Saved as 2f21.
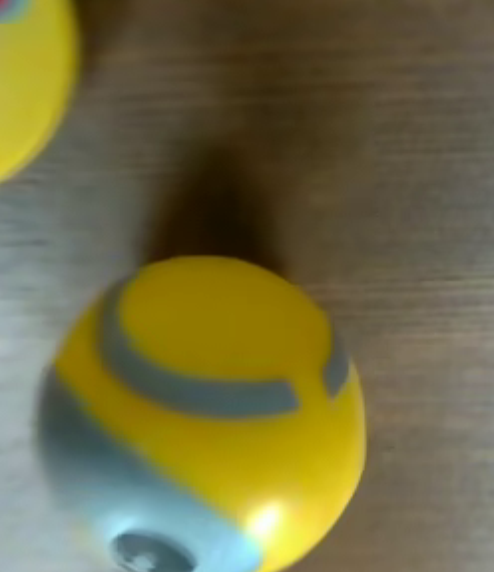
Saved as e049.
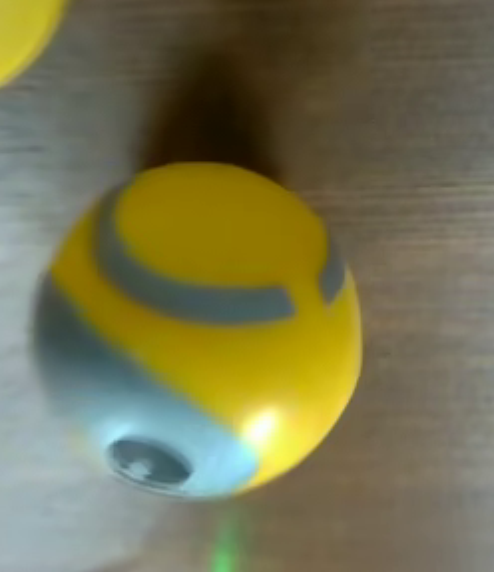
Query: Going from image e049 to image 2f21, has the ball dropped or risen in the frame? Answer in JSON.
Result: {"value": "dropped"}
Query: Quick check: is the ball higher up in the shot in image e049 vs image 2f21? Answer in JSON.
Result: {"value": "yes"}
